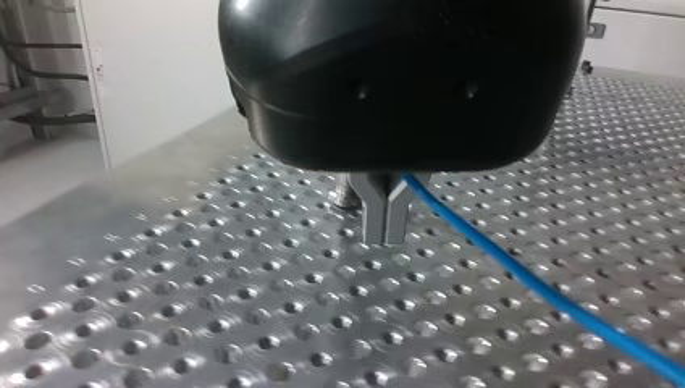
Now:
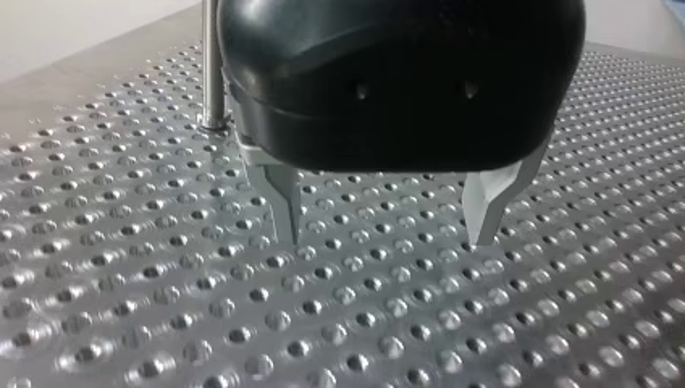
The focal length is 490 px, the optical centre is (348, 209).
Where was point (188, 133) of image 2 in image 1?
[321, 213]
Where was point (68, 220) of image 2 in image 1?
[206, 328]
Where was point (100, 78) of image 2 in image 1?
[230, 148]
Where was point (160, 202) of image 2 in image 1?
[300, 305]
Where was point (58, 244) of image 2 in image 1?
[196, 361]
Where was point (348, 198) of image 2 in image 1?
[510, 302]
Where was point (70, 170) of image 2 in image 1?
[205, 260]
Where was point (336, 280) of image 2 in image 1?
out of view
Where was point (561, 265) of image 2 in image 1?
out of view
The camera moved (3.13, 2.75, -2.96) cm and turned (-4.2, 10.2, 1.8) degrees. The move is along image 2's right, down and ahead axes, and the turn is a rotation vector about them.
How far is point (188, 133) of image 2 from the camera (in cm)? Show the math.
In image 1: (321, 213)
Lens distortion: small
Corrected for the turn = (321, 213) rotated by (4.2, -10.2, -1.8) degrees = (231, 179)
Shift in y = 179 − 133 = 46 px
Pixels from centre = 179 − 209 = -30 px
Depth = (focal length × move down − pixels from centre × move ahead) / shift = (490 × 2.75 − (-30) × (-2.96)) / 46 = (1347.5 − 88.8) / 46 = 1258.7 / 46 = 27.4 cm
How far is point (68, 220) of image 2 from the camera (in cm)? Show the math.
In image 1: (206, 328)
Lens distortion: small
Corrected for the turn = (206, 328) rotated by (4.2, -10.2, -1.8) degrees = (112, 303)
Shift in y = 303 − 220 = 83 px
Pixels from centre = 303 − 209 = 94 px
Depth = (focal length × move down − pixels from centre × move ahead) / shift = (490 × 2.75 − 94 × (-2.96)) / 83 = (1347.5 − (-278.24)) / 83 = 1625.74 / 83 = 19.6 cm
